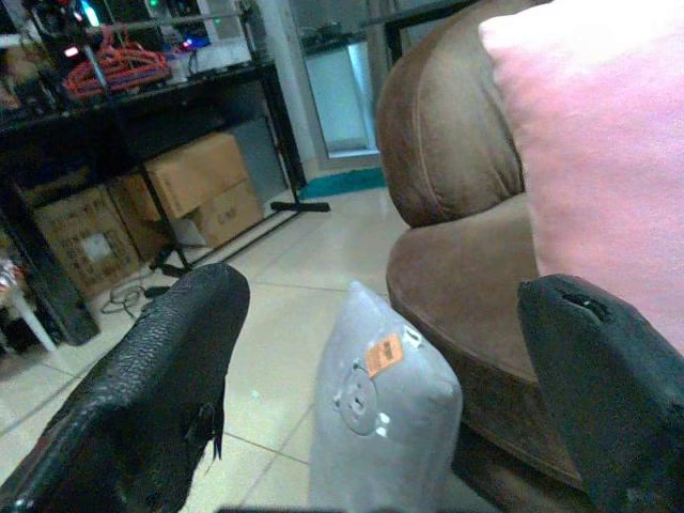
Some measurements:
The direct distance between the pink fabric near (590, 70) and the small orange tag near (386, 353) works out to 33 centimeters.
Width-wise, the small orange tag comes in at 5 centimeters.
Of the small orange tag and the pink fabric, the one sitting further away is the small orange tag.
